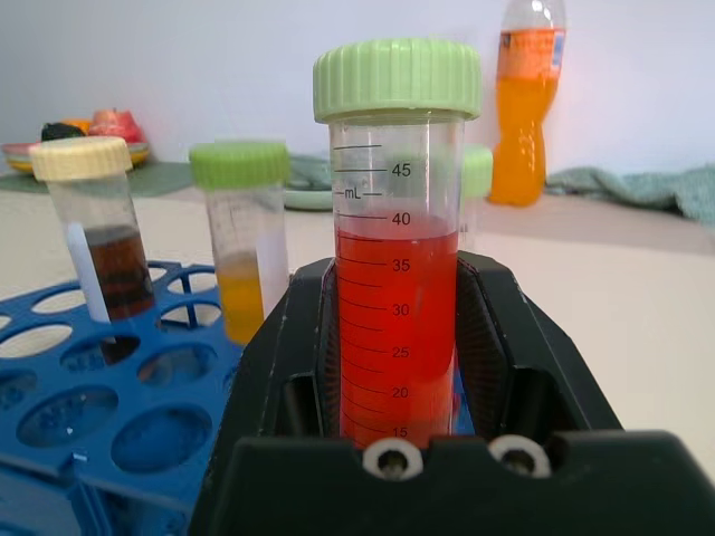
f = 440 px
(1) Work out which of the point at <182, 401> and the point at <239, 375> is closer to the camera.
Solution: the point at <239, 375>
(2) Which one's nearer, the point at <513, 386> or the red tube at pixel <397, 257>?
Solution: the point at <513, 386>
(3) Which is at a greater distance from the camera, the point at <118, 276> or the point at <417, 73>?
Solution: the point at <118, 276>
(4) Can you tell if the point at <228, 427> is more than 11 centimetres away from the camera? Return a boolean.
Solution: false
(5) how far away is the point at <380, 353> from the camera in this shot
Solution: roughly 9.3 centimetres
(6) Quick check: how far is the point at <417, 73> from the point at <513, 386>?
Solution: roughly 5.3 centimetres
(7) What's the length of the vector from the point at <118, 276> to the red tube at pixel <397, 257>?
Solution: roughly 14.8 centimetres
